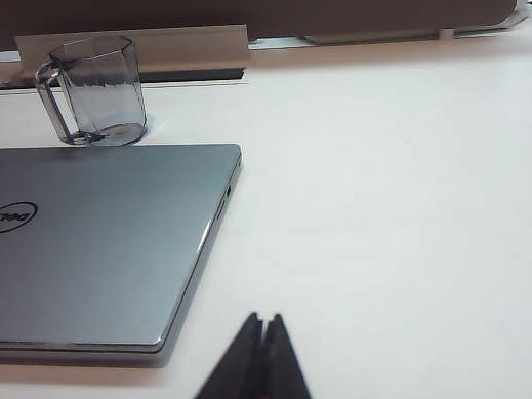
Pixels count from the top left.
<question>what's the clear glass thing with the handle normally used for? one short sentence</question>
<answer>It is normally used for drinking.</answer>
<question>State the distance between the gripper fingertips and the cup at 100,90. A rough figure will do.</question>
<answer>about 0.43 m</answer>
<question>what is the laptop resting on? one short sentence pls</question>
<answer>The laptop is resting on a white table.</answer>
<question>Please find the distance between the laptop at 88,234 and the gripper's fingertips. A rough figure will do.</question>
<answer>about 0.29 m</answer>
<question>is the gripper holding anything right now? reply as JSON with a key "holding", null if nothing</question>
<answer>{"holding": null}</answer>
